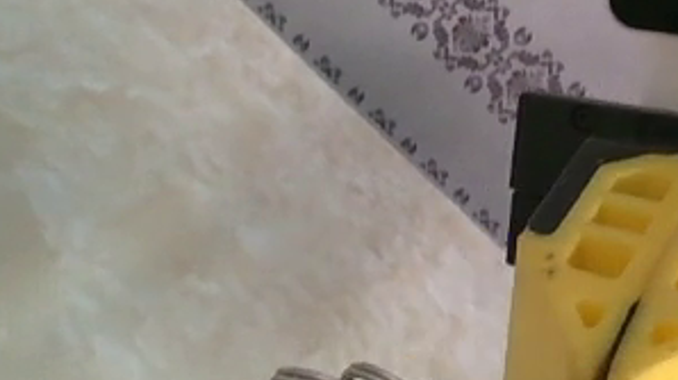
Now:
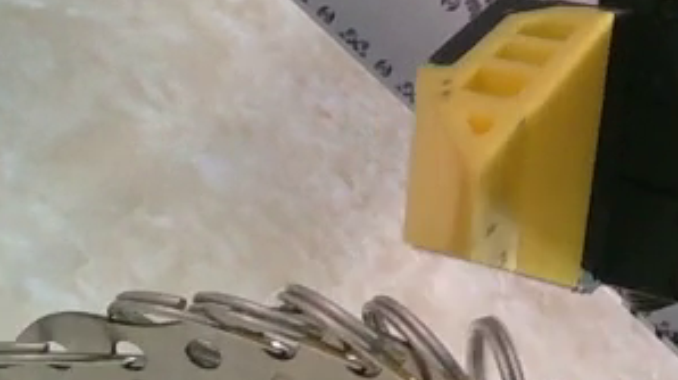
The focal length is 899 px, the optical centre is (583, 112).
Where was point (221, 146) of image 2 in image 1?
[263, 219]
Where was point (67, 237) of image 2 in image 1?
[127, 300]
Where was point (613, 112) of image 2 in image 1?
hidden
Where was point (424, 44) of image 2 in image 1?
[447, 124]
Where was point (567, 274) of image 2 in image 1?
moved
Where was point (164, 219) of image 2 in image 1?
[212, 285]
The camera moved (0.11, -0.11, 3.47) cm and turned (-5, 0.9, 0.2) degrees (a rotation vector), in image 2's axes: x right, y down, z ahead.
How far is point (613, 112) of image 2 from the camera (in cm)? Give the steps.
Match in image 1: hidden, so can't triangulate
Estimated depth ~ 19.5 cm
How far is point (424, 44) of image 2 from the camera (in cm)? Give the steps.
Match in image 1: (447, 124)
Lens distortion: small
Corrected for the turn = (447, 124) rotated by (5, -0.9, -0.2) degrees = (432, 46)
Disparity in x = 432 - 424 = 8 px, too small to triangulate
Estimated depth ~ 68.7 cm
